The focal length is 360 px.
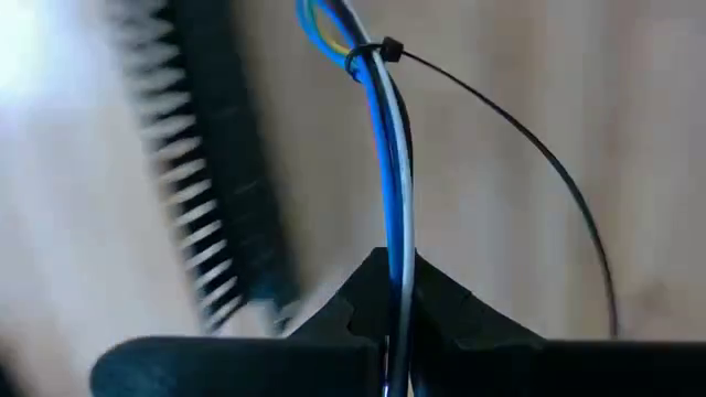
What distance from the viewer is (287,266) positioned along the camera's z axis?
25.9 cm

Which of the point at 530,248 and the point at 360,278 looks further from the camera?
the point at 530,248

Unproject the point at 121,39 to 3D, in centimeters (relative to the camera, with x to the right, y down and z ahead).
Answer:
(-16.0, -11.1, 24.2)

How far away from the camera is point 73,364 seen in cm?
31.9

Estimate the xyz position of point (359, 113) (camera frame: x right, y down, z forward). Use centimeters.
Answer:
(0.2, -5.6, 22.6)

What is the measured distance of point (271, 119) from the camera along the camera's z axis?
23.7 centimetres

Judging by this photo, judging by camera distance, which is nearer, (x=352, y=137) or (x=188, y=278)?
(x=352, y=137)

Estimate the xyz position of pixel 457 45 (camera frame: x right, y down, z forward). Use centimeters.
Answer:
(6.0, -9.1, 20.8)

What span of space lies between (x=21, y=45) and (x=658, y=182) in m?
0.432

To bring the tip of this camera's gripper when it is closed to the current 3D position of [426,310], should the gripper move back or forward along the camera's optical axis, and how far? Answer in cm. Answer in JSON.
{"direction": "back", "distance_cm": 4.0}

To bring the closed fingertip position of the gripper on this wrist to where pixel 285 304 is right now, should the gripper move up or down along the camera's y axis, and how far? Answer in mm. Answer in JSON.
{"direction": "down", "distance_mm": 59}

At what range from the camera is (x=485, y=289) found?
0.780 feet

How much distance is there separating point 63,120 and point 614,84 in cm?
37.0

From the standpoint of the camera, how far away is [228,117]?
24.0cm

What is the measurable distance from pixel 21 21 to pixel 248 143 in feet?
0.611

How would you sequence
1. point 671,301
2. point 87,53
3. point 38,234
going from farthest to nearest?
point 38,234 > point 87,53 > point 671,301

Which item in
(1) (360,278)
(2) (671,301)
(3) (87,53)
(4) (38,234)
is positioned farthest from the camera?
(4) (38,234)

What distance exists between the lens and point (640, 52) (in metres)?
0.194

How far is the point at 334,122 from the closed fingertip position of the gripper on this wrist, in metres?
0.141

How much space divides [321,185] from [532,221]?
137mm

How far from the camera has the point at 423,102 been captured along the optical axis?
218mm

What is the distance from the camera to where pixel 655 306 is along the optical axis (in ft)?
0.725

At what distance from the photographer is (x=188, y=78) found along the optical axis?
0.239 metres

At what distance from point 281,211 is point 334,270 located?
0.056m

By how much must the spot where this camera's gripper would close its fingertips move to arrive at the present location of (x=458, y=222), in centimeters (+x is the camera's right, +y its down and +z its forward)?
(5.6, -0.5, 12.1)

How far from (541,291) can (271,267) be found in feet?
0.606
